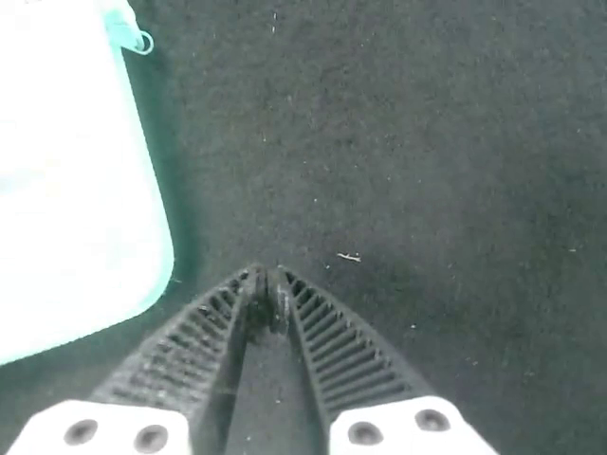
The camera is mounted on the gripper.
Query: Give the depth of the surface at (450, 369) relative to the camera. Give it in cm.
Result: about 15.3 centimeters
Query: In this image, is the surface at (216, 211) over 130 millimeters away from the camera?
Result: yes
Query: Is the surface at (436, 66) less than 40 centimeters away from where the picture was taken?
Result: yes
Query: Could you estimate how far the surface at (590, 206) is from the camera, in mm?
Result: about 170 millimeters
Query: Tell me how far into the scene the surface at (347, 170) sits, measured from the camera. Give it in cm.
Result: about 17.4 centimeters
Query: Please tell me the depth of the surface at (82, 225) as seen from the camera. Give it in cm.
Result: about 16.5 centimeters
